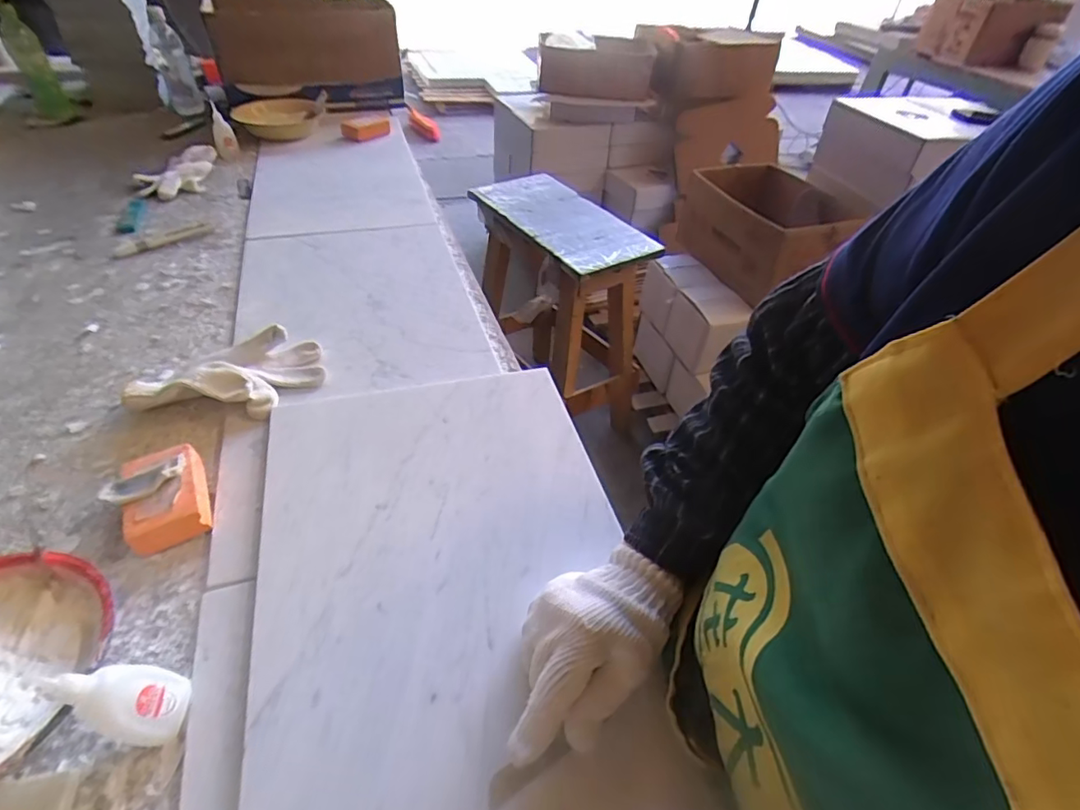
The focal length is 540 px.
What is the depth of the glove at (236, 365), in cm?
59.5
